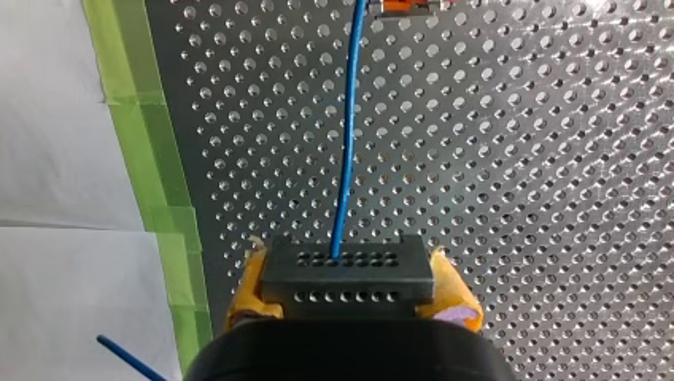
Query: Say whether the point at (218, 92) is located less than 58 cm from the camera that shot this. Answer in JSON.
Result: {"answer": true}
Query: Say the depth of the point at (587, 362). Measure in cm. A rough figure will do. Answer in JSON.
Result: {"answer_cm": 46}
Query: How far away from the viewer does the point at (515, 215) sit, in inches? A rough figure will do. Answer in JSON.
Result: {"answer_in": 16}
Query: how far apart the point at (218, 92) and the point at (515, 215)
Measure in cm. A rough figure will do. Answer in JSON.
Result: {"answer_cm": 26}
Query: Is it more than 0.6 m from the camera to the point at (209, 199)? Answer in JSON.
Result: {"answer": false}
